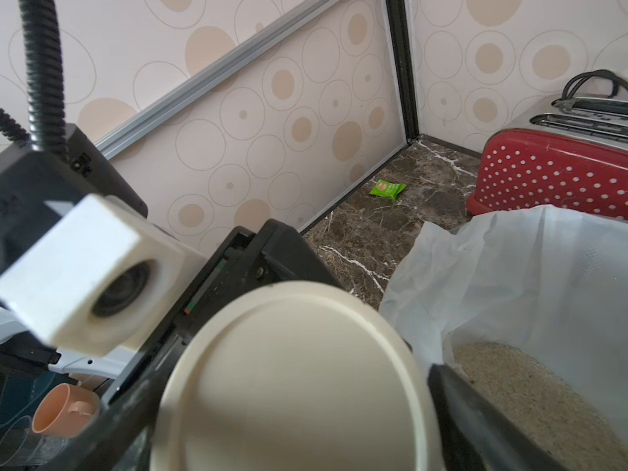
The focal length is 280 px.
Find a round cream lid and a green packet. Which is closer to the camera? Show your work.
Round cream lid: pixel (296, 390), depth ≈ 8.0 cm
Green packet: pixel (388, 189), depth ≈ 73.5 cm
Comparison: 8.0 < 73.5
Closer to the camera: round cream lid
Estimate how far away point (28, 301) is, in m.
0.063
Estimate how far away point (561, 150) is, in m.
0.408
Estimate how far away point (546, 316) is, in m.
0.324
